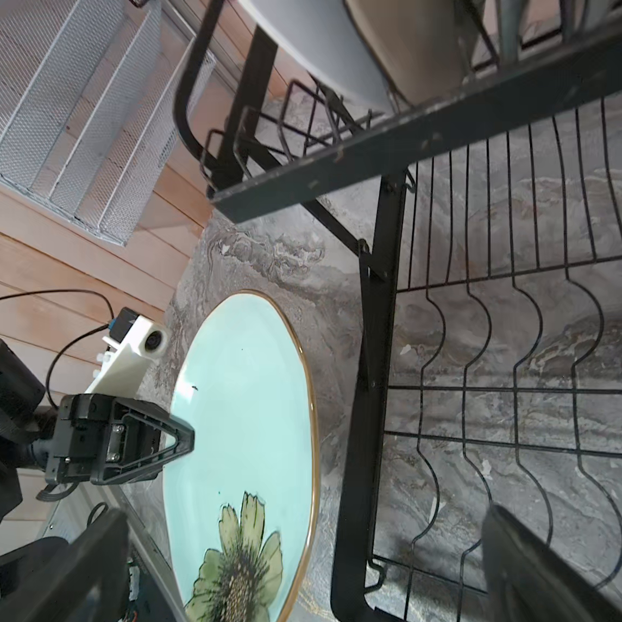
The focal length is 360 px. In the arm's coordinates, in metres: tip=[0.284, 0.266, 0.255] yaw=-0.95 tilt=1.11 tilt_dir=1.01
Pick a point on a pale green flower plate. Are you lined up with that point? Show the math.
Pale green flower plate: at (239, 490)
Where the gripper would land if it went straight down: (504, 532)
Gap right in the picture ≈ -0.131 m
Gap up in the picture ≈ 0.026 m
Picture right, in the arm's axes = (cos(yaw), sin(yaw)) = (cos(-0.95), sin(-0.95)) = (0.582, -0.813)
Picture up, in the arm's axes = (-sin(yaw), cos(yaw)) = (0.813, 0.582)
Move = gap right × picture right + gap up × picture up = -0.131 × (0.582, -0.813) + 0.026 × (0.813, 0.582) = (-0.055, 0.122) m
Target = tip + move = (0.284, 0.266) + (-0.055, 0.122) = (0.229, 0.388) m
Distance to move = √((-0.055)² + 0.122²) = 0.134 m
Lined up (within 0.02 m)? 0.134 ≥ 0.02, so no
